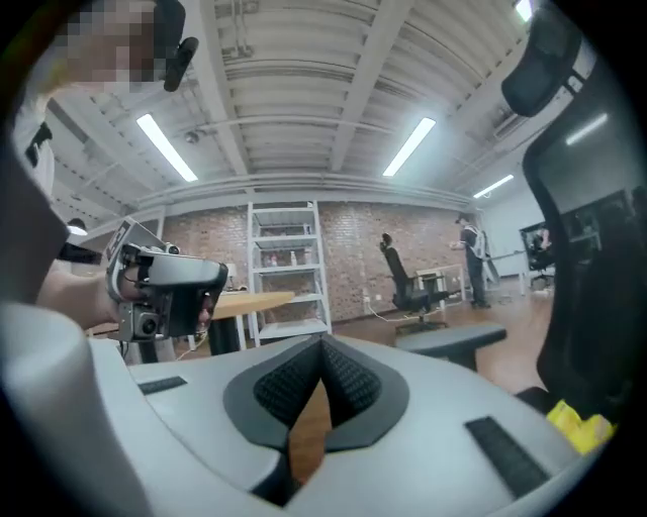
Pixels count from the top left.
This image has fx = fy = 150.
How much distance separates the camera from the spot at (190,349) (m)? 1.49
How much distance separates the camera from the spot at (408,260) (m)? 3.00
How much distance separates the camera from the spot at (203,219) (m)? 2.46
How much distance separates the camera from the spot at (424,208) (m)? 3.41
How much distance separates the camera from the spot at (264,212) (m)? 2.09
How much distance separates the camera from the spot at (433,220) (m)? 3.39
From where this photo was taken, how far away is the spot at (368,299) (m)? 2.68
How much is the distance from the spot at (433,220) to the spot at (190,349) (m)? 5.51
